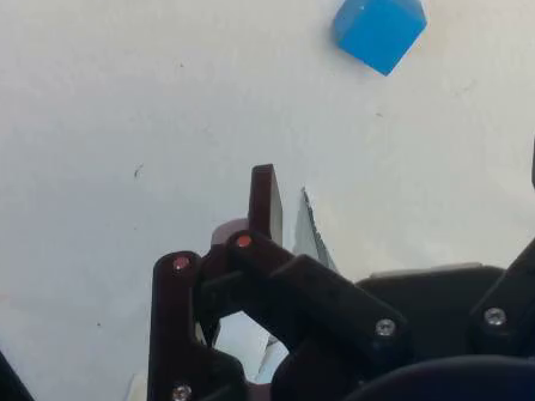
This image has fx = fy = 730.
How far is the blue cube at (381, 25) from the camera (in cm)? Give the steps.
Physical size: about 6.1 cm
Edges: (345, 0), (410, 45)
Size in the image = sqrt((410 - 345)^2 + (45 - 0)^2) = 79 px
Distance from the camera = focal length * physical size / size in the image = 730 * 6.1 / 79 = 56.4 cm
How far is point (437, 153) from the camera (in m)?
0.663
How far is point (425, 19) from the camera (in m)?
0.537
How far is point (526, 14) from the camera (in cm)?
58.0
